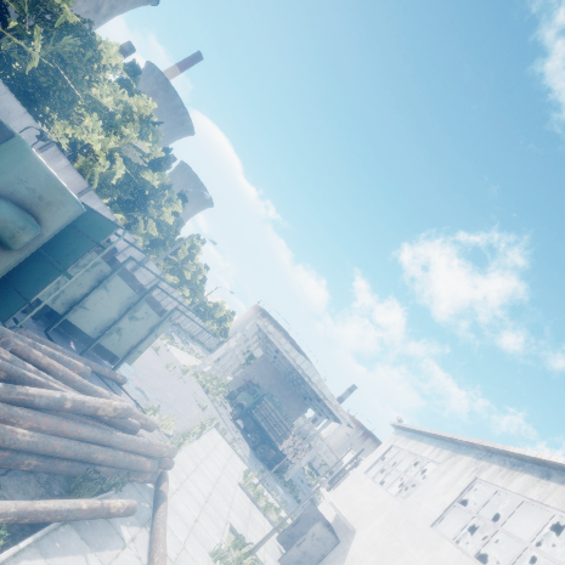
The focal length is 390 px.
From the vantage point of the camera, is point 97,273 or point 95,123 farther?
point 95,123

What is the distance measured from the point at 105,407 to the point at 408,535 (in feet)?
31.9

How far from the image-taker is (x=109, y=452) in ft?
25.2

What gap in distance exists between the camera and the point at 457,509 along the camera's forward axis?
18853 mm

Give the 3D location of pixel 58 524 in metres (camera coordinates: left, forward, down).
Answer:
(3.35, 5.76, 3.68)

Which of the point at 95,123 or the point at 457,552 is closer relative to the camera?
the point at 457,552

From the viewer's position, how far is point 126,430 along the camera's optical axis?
358 inches

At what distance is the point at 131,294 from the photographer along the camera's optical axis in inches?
538

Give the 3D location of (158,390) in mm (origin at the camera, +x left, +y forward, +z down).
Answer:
(5946, 18887, 5366)

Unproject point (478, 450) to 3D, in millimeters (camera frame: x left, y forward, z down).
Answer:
(-6724, 12294, 5790)

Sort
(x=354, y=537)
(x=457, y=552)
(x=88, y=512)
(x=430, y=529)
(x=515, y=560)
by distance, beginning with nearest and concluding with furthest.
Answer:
1. (x=88, y=512)
2. (x=515, y=560)
3. (x=457, y=552)
4. (x=430, y=529)
5. (x=354, y=537)

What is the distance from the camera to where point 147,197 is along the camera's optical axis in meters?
23.1

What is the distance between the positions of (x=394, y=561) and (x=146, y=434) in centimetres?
865

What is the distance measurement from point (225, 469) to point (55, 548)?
13.7 meters

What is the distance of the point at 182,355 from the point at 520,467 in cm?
3508

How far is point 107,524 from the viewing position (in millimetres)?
7024

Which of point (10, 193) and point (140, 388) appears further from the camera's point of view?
point (140, 388)

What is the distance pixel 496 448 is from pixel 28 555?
1158 cm

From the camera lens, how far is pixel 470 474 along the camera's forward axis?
448 inches

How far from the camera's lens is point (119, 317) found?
1362cm

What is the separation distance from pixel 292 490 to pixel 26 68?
3205 cm

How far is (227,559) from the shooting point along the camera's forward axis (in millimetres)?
10268

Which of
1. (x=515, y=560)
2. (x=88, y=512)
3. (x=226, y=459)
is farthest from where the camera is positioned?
(x=226, y=459)
